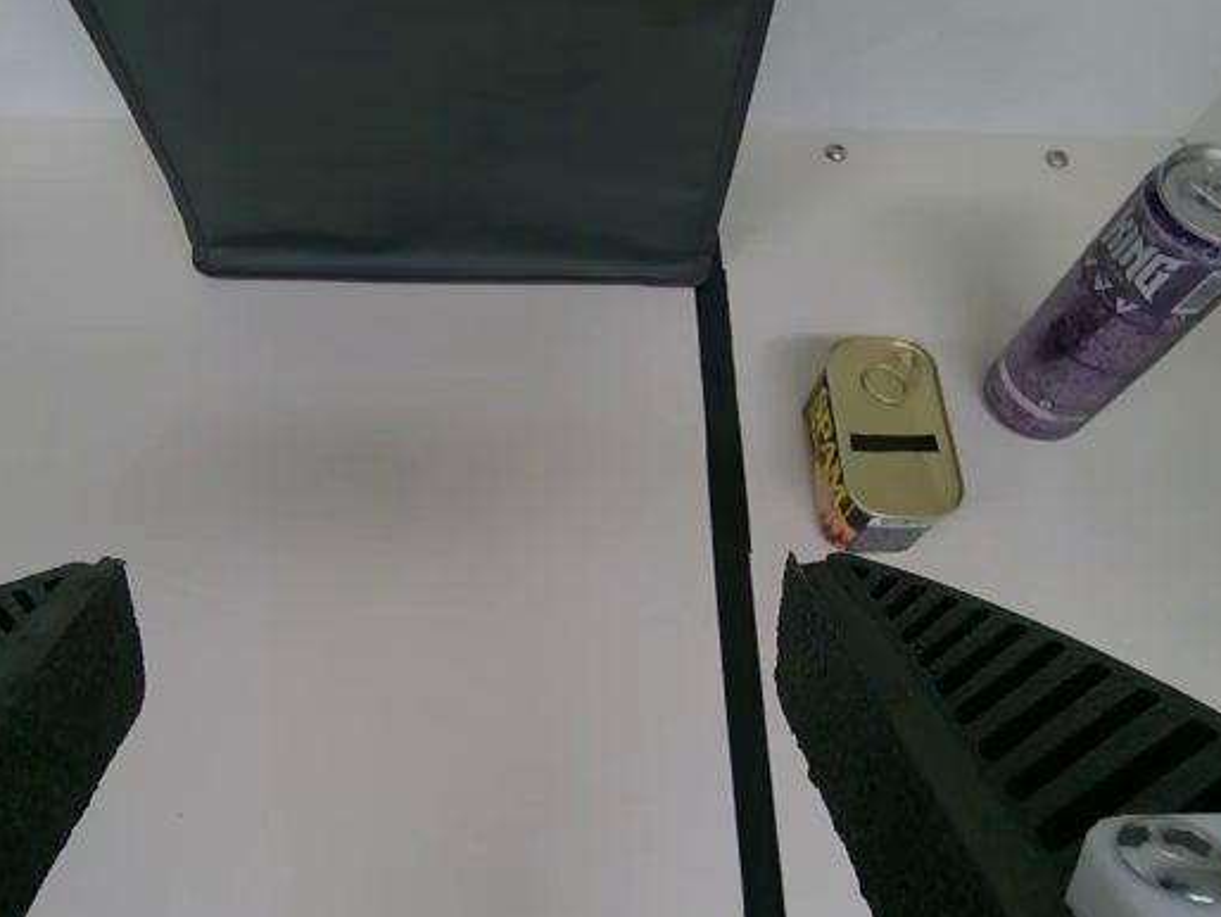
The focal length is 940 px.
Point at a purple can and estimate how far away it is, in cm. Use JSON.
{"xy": [1203, 217], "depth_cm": 36.9}
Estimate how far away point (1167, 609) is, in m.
0.46
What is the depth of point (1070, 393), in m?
0.46
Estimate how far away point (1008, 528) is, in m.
0.48
